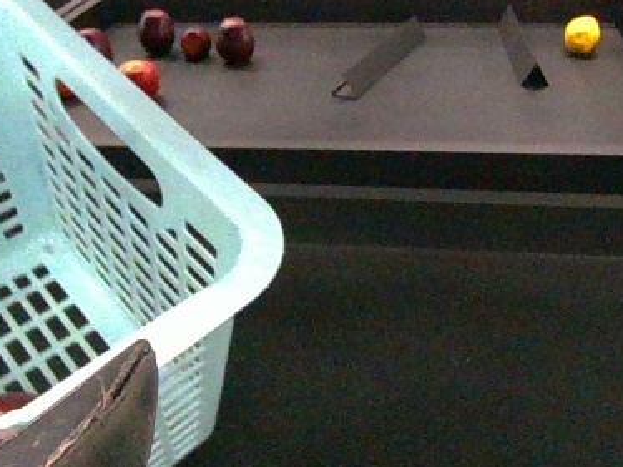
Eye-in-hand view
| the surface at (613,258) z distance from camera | 73.6 cm |
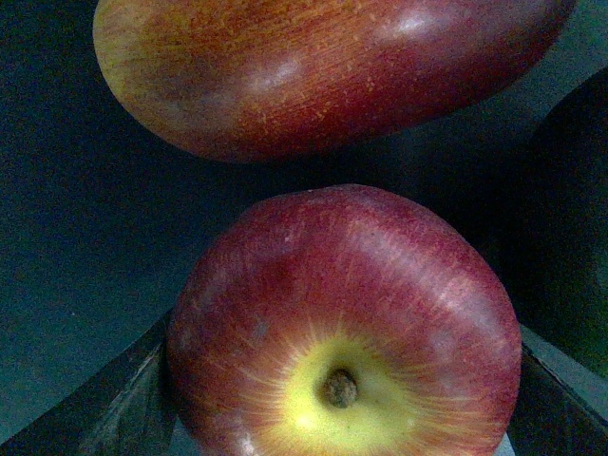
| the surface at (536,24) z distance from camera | 7.6 cm |
